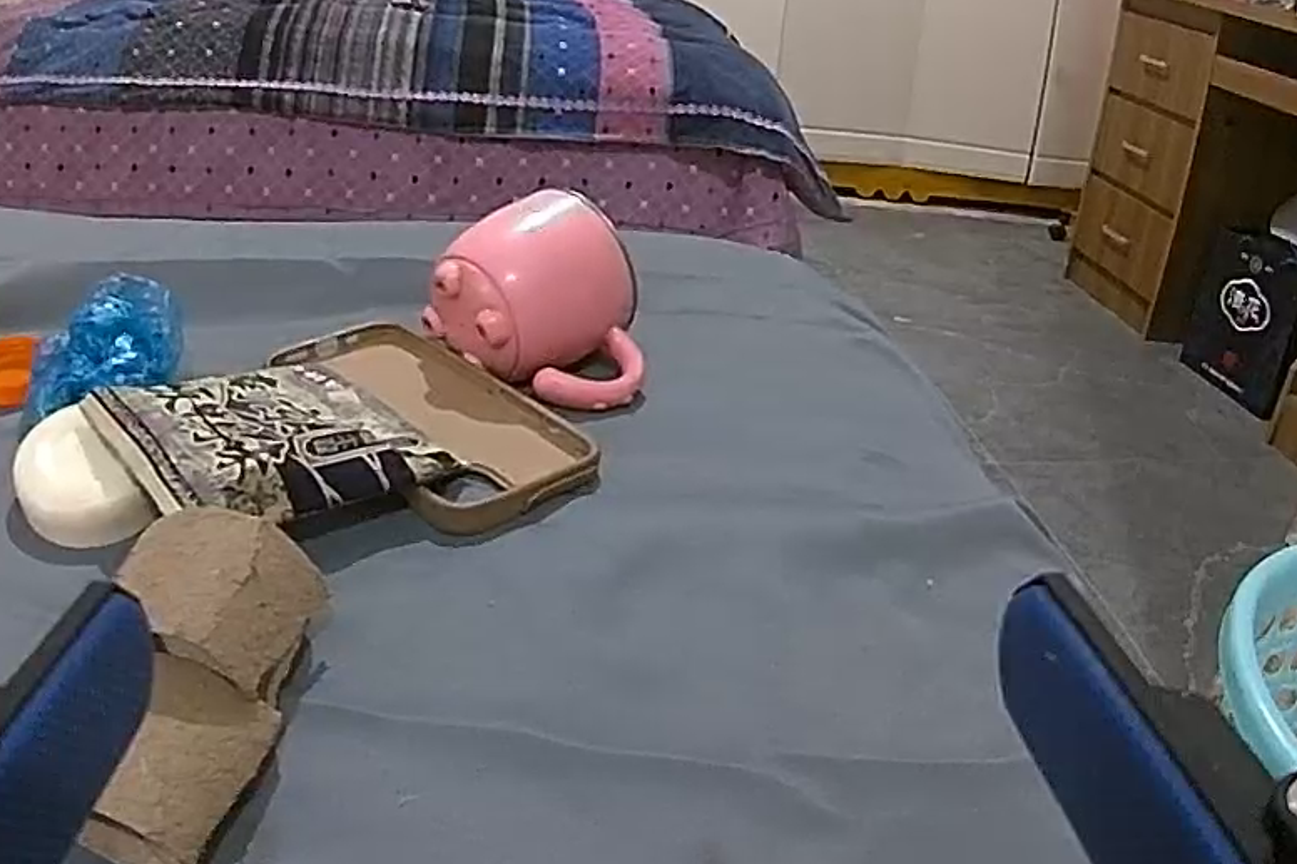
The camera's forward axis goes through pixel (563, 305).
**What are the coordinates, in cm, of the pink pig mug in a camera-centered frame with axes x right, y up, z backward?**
(-1.5, -0.4, -43.8)

